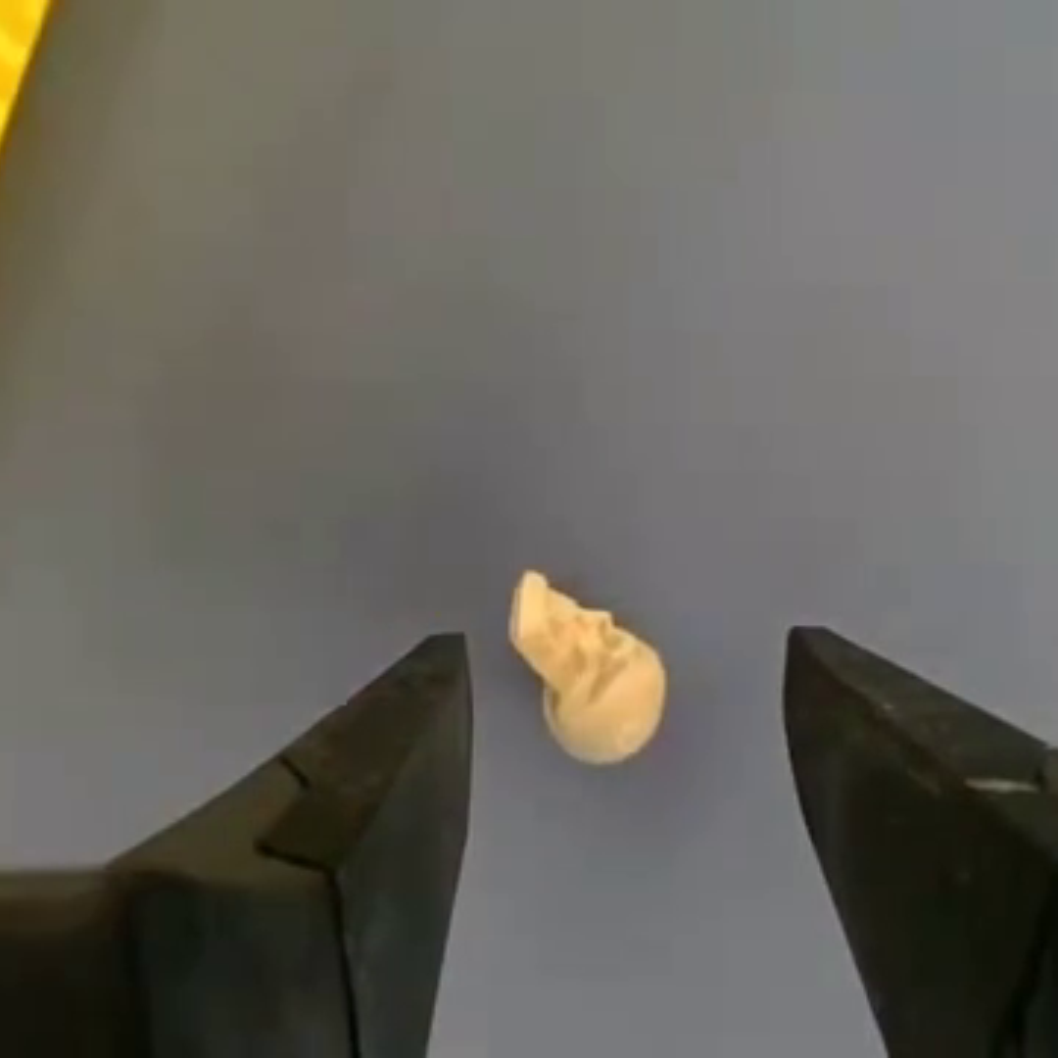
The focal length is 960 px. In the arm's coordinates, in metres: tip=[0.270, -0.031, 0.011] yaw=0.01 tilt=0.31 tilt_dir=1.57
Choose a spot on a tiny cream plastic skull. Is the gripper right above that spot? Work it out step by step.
Tiny cream plastic skull: at (589, 674)
Going straight down, the gripper lands at: (614, 679)
Error right in the image ≈ -0.003 m
Error up in the image ≈ 0.000 m
Image right, in the arm's axes = (cos(yaw), sin(yaw)) = (cos(0.01), sin(0.01)) = (1.000, 0.010)
Image up, in the arm's axes = (-sin(yaw), cos(yaw)) = (-0.010, 1.000)
Move = error right × image right + error up × image up = -0.003 × (1.000, 0.010) + 0.000 × (-0.010, 1.000) = (-0.003, 0.000) m
Target = tip + move = (0.270, -0.031) + (-0.003, 0.000) = (0.267, -0.031) m
Length of the move = √((-0.003)² + 0.000²) = 0.003 m
Lined up (within 0.02 m)? 0.003 < 0.02, so yes
